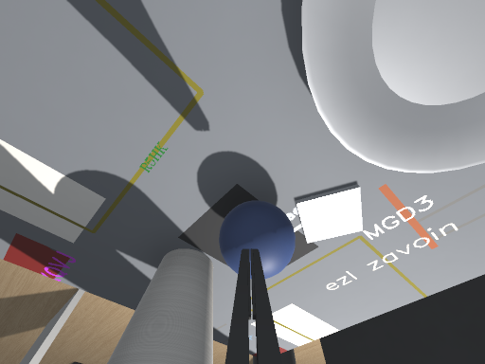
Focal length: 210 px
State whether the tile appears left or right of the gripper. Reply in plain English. Hmm, right.
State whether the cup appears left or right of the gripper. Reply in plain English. Hmm, left.
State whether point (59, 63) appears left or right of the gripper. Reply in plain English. Hmm, left.
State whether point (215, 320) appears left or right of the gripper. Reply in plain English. Hmm, left.
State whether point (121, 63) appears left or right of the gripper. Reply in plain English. Hmm, left.
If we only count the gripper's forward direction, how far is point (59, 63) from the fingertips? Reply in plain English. 6.8 centimeters more.
